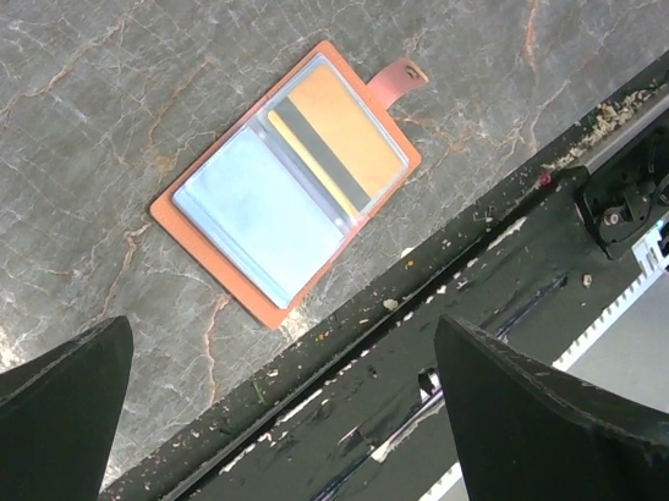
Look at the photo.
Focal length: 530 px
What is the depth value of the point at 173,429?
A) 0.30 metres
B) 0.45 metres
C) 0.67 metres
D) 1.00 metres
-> A) 0.30 metres
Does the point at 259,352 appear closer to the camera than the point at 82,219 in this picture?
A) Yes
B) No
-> B) No
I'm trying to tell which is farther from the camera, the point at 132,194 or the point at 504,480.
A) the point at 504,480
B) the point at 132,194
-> B) the point at 132,194
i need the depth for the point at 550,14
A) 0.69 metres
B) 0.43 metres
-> B) 0.43 metres
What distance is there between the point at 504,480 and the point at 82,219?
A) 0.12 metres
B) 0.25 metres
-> B) 0.25 metres
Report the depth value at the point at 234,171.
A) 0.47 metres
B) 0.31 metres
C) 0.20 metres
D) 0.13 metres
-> B) 0.31 metres
